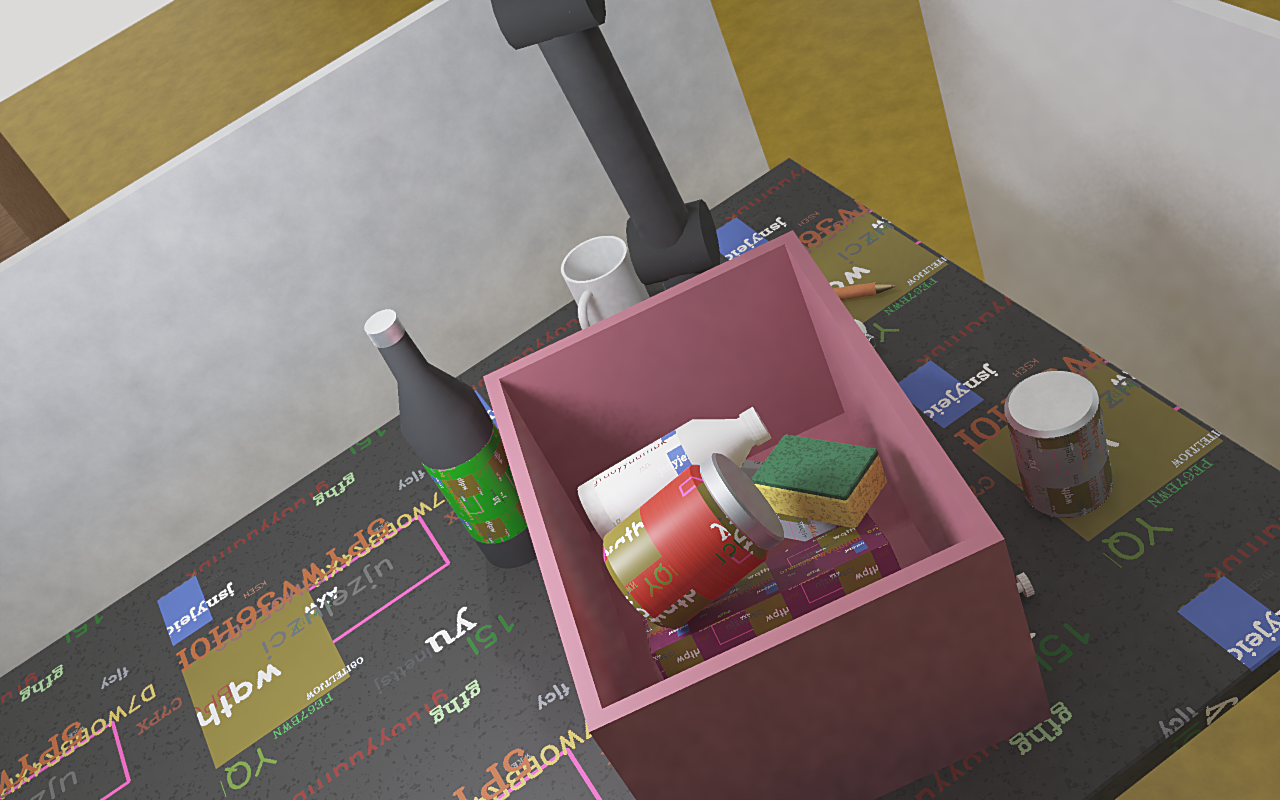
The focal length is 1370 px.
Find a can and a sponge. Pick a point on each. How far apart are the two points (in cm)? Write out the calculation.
Can: at (1059, 443), depth: about 109.3 cm
Sponge: at (821, 480), depth: about 104.8 cm
Offset in the image plane: about 19.7 cm
Depth offset = 109.3 - 104.8 = 4.5 cm
Distance = sqrt(offset in the image plane^2 + depth offset^2) = sqrt(19.7^2 + 4.5^2) = 20.2 cm
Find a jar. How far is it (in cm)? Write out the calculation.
Pixel: (691, 541)
Edges: (624, 595), (757, 489)
Size in the image = sqrt((757 - 624)^2 + (595 - 489)^2) = 170 px
Actual size: about 12.4 cm
Depth = focal length * actual size / size in the image = 1370 * 12.4 / 170 = 99.9 cm
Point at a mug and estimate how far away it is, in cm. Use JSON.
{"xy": [607, 287], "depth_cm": 148.9}
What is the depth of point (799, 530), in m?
1.122
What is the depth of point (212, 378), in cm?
155.3
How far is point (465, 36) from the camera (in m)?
1.497
